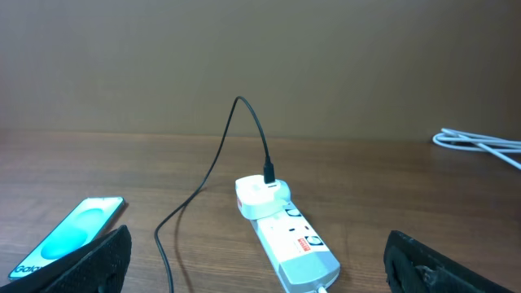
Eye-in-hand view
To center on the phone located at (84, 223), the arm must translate left.
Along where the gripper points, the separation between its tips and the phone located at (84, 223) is 21.5 centimetres.
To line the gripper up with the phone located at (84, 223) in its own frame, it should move 24.5 centimetres left and 18.0 centimetres down.
